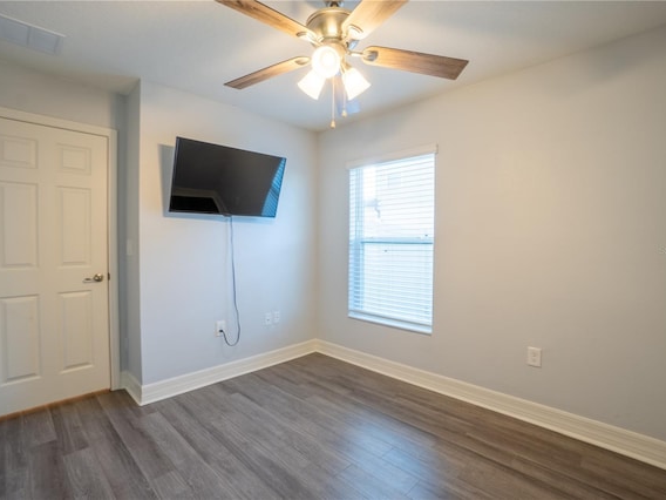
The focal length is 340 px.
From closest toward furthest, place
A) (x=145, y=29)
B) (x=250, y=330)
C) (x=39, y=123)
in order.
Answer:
1. (x=145, y=29)
2. (x=39, y=123)
3. (x=250, y=330)

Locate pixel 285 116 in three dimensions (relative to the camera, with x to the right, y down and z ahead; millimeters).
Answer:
(-462, -1288, 3280)

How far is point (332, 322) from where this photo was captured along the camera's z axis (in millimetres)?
3671

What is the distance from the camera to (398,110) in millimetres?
3037

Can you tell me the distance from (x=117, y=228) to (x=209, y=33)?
67.1 inches

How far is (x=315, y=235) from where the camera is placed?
381cm

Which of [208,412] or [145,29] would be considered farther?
[208,412]

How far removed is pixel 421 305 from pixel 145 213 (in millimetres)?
2359

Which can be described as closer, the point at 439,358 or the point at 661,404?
the point at 661,404

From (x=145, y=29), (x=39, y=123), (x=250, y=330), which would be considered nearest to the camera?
(x=145, y=29)

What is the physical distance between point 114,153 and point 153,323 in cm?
141

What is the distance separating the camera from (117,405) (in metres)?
2.50

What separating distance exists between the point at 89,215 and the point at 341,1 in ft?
7.76

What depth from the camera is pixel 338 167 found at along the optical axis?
3.58m

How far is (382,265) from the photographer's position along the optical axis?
326 centimetres

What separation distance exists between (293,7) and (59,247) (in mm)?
2329

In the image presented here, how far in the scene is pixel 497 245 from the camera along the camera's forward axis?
2.51 metres

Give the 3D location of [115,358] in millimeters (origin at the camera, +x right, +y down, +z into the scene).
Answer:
(-1787, 890, 2751)

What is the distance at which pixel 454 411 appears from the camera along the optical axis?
2.48m

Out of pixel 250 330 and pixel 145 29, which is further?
pixel 250 330

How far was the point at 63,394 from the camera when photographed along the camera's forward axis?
253 centimetres

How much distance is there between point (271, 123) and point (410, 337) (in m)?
2.41

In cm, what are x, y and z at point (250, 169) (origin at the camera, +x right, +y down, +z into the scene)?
(-73, -71, 298)
